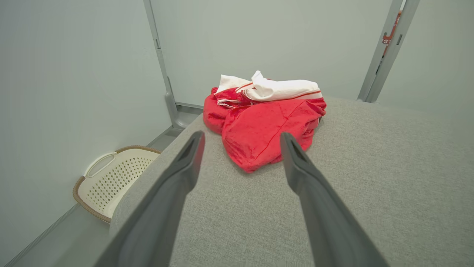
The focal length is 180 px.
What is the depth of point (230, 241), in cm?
21.6
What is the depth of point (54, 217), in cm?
48.3
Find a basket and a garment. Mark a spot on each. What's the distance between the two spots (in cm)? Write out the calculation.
Basket: at (111, 178), depth ≈ 61.3 cm
Garment: at (264, 124), depth ≈ 31.2 cm
Difference across the image ≈ 51.6 cm
Depth difference = 61.3 - 31.2 = 30.1 cm
Straight-line distance = √(difference across the image² + depth difference²) = √(51.6² + 30.1²) = 59.7 cm
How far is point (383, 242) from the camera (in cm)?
19.9
